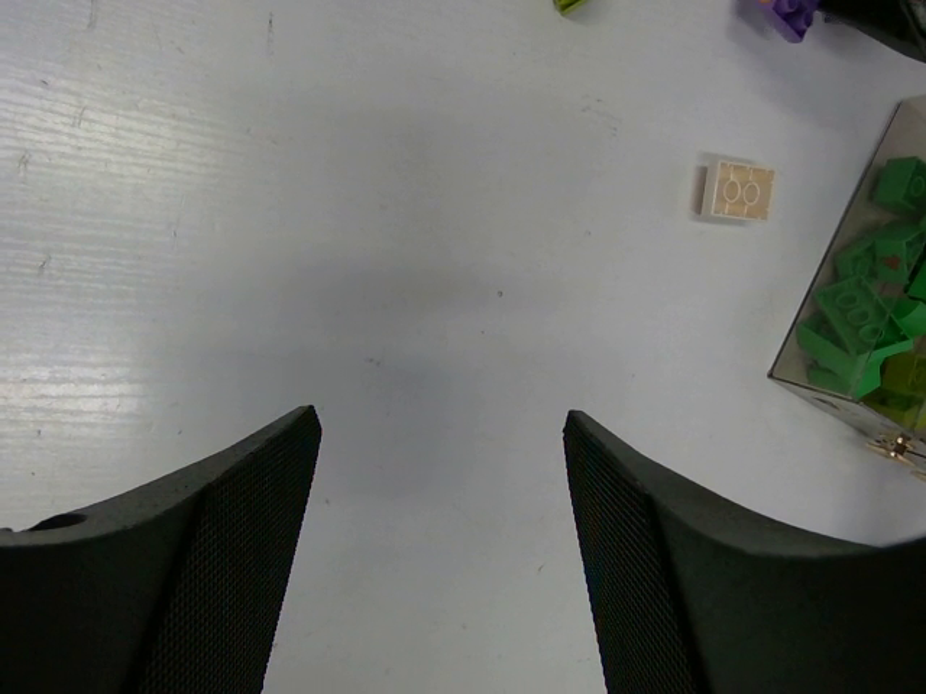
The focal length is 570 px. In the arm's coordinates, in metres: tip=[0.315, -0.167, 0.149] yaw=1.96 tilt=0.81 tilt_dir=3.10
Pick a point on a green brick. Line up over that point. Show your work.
Green brick: pixel (902, 181)
Going straight down, the gripper lands at: (335, 342)
Offset right in the picture: about 0.379 m
Offset up in the picture: about 0.096 m
Picture right, in the arm's axes = (cos(yaw), sin(yaw)) = (cos(1.96), sin(1.96)) = (-0.379, 0.925)
Picture up, in the arm's axes = (-sin(yaw), cos(yaw)) = (-0.925, -0.379)
Move = offset right * picture right + offset up * picture up = 0.379 * (-0.379, 0.925) + 0.096 * (-0.925, -0.379) = (-0.232, 0.314) m
Goal = tip + move = (0.315, -0.167) + (-0.232, 0.314) = (0.083, 0.147) m
Distance to move = sqrt((-0.232)^2 + 0.314^2) = 0.390 m
Already lined up (within 0.02 m)? 0.390 >= 0.02, so no
